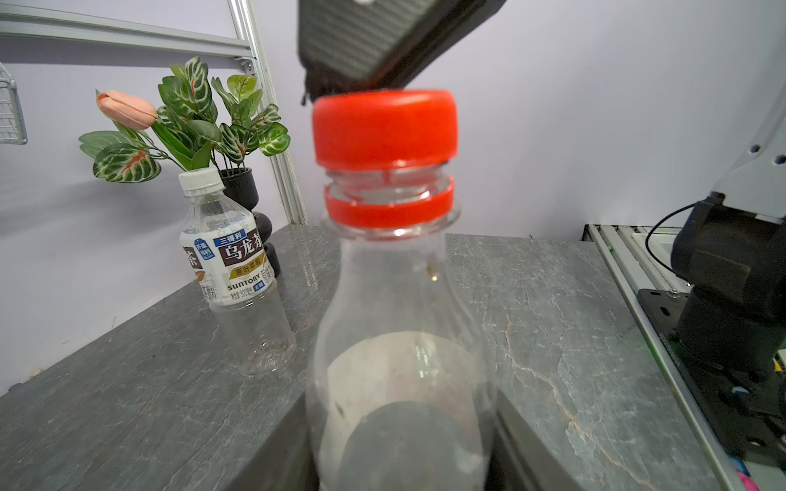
The shorter bottle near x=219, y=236 is the goal: which vertical direction on screen gets the plant there?
down

to bring the shorter bottle to the plant, closer to camera or farther from camera?
farther

To be centred horizontally in the shot, must the white cap near x=200, y=181 move to the right or to the left?
right

versus the plant, is the white cap near x=200, y=181 farther or closer in camera depth?
closer

